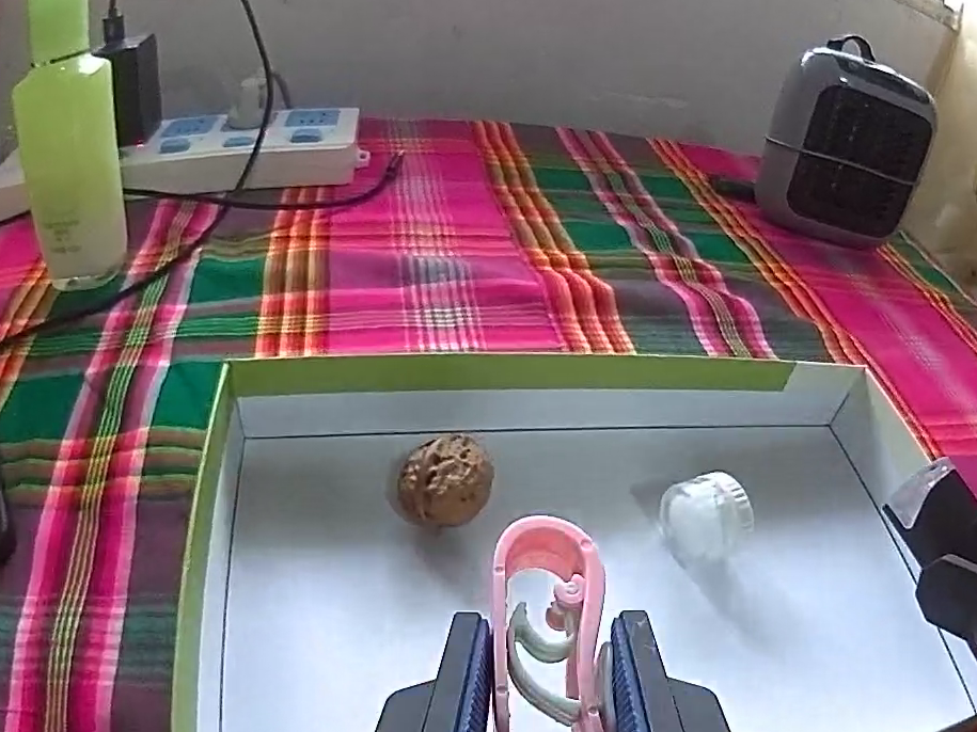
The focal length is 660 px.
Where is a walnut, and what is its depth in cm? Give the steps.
Pixel: (450, 474)
Edges: (397, 480), (492, 480)
Size in the image = 492 − 397 = 95 px
Real size ≈ 2.8 cm
Depth = focal length × real size / size in the image = 660 × 2.8 / 95 = 19.5 cm
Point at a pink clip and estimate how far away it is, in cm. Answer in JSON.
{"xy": [538, 541], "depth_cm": 12.4}
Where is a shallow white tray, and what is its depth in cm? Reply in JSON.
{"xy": [319, 604], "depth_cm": 17.5}
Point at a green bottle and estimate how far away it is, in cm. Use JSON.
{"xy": [64, 102], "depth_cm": 18.8}
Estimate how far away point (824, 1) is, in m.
0.48
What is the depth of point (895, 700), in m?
0.18
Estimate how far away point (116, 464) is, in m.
0.19
